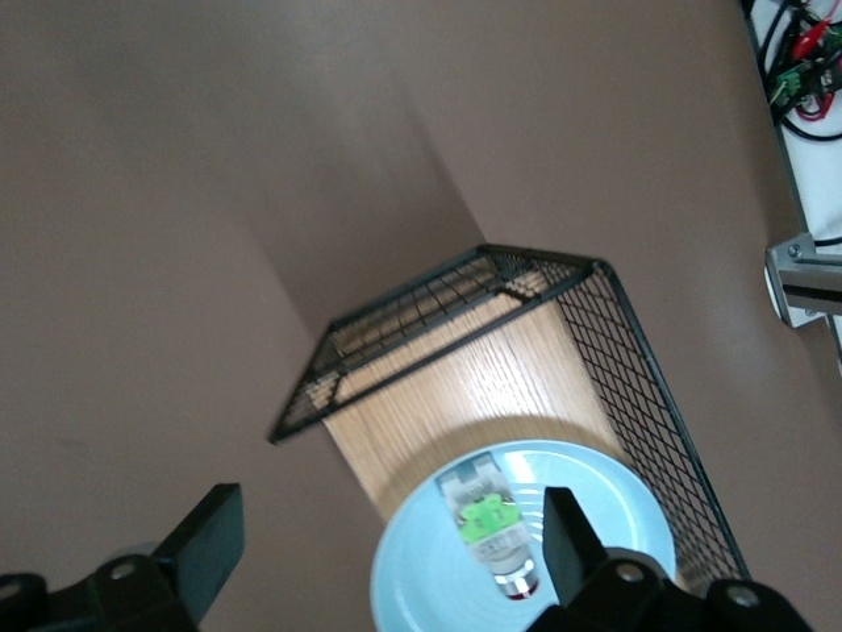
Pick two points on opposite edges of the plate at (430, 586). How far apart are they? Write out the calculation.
True span ≈ 17.2 cm
Edges: (372, 586), (646, 488)
Apparent span = √((646 - 372)² + (586 - 488)²) = 291 px
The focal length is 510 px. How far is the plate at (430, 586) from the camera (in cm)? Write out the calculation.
Distance = focal length × true span / apparent span = 510 × 17.2 / 291 = 30.1 cm
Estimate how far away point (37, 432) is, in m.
0.446
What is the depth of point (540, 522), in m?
0.317
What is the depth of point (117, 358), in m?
0.440
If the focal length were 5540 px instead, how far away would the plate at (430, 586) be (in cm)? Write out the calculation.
Distance = focal length × true span / apparent span = 5540 × 17.2 / 291 = 327.5 cm
